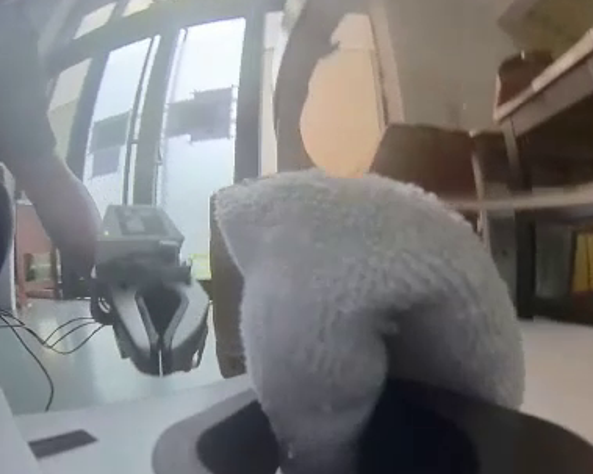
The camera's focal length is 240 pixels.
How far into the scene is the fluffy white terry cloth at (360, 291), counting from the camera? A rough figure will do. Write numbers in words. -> Six centimetres.
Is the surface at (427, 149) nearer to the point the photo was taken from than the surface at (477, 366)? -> No.
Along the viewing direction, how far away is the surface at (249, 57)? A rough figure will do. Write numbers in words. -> One hundred seventy-one centimetres.
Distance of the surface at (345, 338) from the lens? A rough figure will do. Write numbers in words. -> Six centimetres.
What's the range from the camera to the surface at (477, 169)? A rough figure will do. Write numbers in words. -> Sixty-four centimetres.
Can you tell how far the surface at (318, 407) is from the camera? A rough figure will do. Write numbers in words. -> Six centimetres.
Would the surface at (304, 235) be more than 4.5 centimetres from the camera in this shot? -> Yes.
